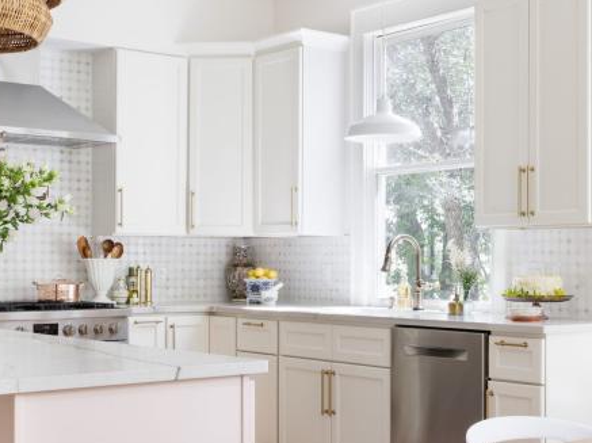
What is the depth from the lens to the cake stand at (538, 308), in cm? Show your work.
Edge pixels: (505, 299), (572, 298)
Real size across the line of sight ≈ 29.4 cm
Size in the image = √((572 - 505)² + (299 - 298)²) = 67 px
Focal length ≈ 1040 px
Depth = focal length × real size / size in the image = 1040 × 29.4 / 67 = 456.4 cm
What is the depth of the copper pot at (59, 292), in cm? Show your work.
Edge pixels: (34, 288), (80, 291)
Real size across the line of sight ≈ 25.5 cm
Size in the image = √((80 - 34)² + (291 - 288)²) = 46 px
Depth = focal length × real size / size in the image = 1040 × 25.5 / 46 = 576.5 cm
